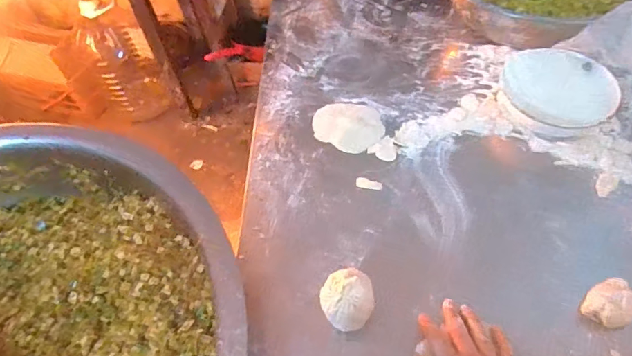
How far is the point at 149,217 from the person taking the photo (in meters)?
0.687

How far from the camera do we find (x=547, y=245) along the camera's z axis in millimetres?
591

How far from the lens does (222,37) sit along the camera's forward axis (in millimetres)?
1862

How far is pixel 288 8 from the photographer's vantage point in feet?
3.173

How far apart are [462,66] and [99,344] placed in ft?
2.368

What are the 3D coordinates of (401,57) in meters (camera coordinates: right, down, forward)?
(0.162, -0.227, 0.843)

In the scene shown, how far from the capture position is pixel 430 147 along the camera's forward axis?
705 millimetres

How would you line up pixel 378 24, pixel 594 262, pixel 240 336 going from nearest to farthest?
1. pixel 240 336
2. pixel 594 262
3. pixel 378 24

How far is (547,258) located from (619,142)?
251mm

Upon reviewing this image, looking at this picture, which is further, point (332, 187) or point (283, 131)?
point (283, 131)

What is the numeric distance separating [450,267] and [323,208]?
7.51 inches

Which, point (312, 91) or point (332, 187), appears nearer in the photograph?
point (332, 187)

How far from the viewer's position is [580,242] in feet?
1.924

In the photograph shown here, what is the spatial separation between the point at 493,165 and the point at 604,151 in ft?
0.559

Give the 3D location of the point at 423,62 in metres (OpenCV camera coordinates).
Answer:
(0.201, -0.215, 0.830)

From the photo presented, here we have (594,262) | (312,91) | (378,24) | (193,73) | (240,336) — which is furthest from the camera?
(193,73)

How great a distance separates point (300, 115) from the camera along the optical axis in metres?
0.773

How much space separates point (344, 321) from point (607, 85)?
0.536 metres

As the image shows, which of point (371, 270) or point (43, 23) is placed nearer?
point (371, 270)

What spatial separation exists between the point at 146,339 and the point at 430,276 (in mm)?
353

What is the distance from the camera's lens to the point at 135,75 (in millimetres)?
1884

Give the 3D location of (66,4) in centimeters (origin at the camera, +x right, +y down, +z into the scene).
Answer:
(-107.7, -75.1, 201.5)

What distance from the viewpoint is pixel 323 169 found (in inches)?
27.37
